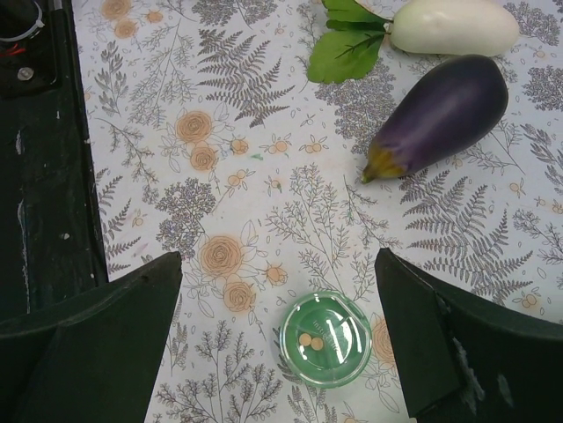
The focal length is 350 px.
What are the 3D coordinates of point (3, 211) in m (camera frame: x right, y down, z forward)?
(-0.286, -0.004, 0.352)

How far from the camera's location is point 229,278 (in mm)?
317

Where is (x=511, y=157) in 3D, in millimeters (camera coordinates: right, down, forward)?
(229, -58, 341)

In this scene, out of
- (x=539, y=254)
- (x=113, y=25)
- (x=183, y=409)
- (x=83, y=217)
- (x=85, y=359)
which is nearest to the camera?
(x=85, y=359)

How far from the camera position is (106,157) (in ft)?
1.201

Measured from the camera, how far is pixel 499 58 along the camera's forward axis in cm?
38.0

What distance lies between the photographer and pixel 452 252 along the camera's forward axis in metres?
0.314

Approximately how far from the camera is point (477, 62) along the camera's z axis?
0.296 metres

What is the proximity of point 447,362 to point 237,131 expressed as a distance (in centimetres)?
32.1

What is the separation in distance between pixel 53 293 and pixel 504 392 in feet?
1.211

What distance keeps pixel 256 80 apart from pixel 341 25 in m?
0.109

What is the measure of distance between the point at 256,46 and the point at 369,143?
0.179 meters

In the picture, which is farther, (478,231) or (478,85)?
(478,231)

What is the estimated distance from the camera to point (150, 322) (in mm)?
114

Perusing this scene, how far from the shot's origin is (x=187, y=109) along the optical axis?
380 mm

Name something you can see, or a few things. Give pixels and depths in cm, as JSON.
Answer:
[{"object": "round green-topped tin", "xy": [325, 339], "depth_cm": 28.6}]

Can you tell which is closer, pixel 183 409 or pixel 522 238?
pixel 183 409

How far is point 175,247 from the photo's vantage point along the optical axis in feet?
1.083
